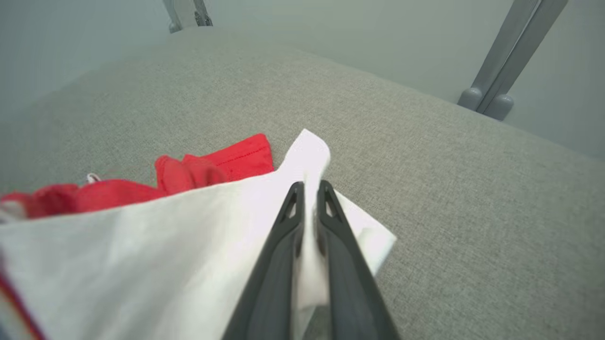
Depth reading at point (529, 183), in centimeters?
19.0
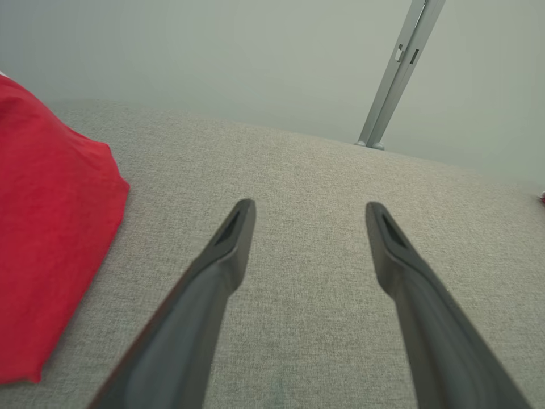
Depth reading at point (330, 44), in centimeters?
57.6
